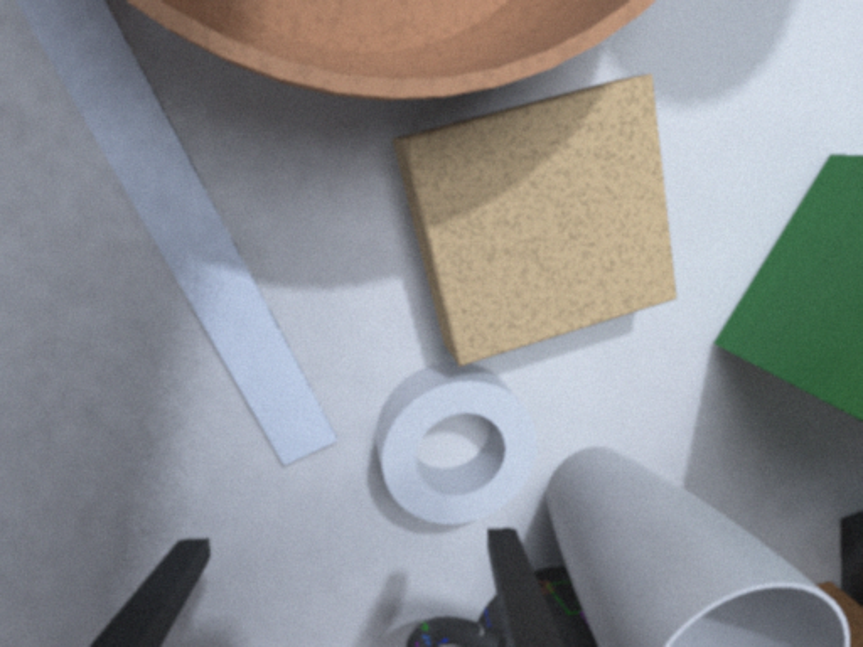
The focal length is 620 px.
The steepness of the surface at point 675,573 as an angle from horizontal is 87 degrees.
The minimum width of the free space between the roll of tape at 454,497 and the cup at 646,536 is 1.7 cm.
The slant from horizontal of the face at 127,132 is 0 degrees.
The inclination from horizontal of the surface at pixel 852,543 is 90 degrees.
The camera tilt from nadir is 21 degrees.
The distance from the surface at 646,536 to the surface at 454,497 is 6.6 cm.
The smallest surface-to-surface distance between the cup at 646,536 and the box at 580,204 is 5.6 cm.
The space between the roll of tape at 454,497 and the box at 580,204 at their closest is 0.7 cm.
